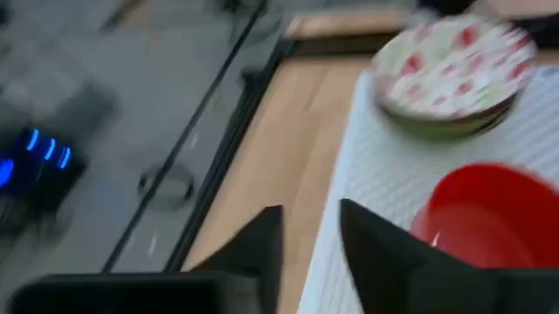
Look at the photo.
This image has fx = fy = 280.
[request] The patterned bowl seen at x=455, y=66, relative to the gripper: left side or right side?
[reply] Right, as far as I can tell.
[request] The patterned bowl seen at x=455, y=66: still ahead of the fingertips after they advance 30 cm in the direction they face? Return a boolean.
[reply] false
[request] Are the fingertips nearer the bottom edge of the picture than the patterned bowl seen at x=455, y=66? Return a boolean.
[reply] True.
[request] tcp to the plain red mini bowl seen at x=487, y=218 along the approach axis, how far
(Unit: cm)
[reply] Roughly 11.1 cm.
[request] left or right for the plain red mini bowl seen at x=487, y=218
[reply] For the plain red mini bowl seen at x=487, y=218, it's right.
